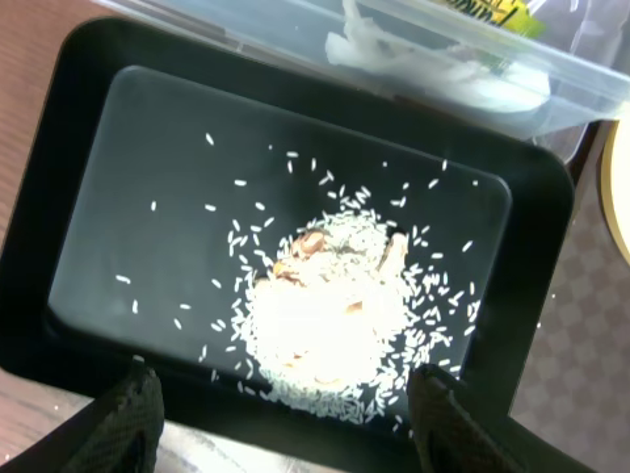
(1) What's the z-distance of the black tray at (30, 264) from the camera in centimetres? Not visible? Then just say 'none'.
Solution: 21.9 cm
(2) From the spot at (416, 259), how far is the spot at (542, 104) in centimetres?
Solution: 10.3 cm
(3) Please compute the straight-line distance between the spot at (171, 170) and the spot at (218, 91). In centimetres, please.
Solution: 5.4 cm
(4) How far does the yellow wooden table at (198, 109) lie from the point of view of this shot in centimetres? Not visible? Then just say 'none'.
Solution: none
